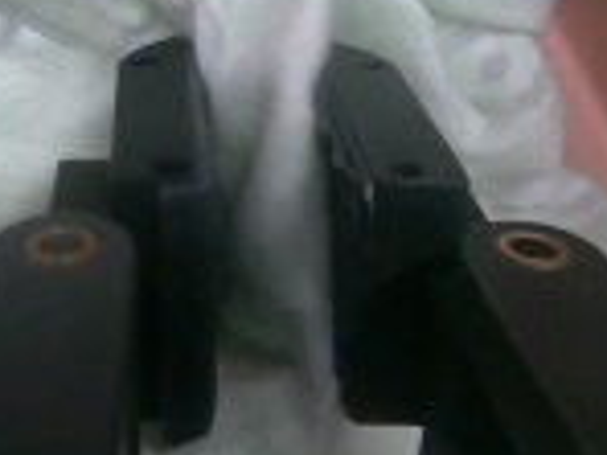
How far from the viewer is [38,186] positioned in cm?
10.6

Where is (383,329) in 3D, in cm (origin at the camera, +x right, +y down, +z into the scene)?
(0.7, 1.0, 8.9)

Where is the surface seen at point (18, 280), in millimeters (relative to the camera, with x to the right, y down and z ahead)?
(-24, 4, 72)

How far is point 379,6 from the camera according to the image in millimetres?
112

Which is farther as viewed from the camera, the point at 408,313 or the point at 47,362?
the point at 408,313

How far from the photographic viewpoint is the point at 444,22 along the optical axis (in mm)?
121

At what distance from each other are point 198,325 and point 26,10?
47mm

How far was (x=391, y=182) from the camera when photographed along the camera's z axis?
0.274 feet

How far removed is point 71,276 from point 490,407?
0.037 m

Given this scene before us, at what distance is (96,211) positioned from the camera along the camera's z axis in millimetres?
88

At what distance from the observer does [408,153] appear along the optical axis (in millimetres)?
88

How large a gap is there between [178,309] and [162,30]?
0.040 metres

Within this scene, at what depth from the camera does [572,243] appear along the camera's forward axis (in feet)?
0.276

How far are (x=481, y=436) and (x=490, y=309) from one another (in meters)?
0.012

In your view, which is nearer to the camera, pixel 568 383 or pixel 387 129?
pixel 568 383

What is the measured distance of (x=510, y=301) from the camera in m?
0.076

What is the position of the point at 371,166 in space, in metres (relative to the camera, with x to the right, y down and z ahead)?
(0.006, -0.006, 0.085)

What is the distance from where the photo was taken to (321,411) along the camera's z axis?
98 millimetres

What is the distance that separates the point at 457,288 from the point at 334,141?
0.068 feet

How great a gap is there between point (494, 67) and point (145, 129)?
54mm

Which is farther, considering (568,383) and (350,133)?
(350,133)
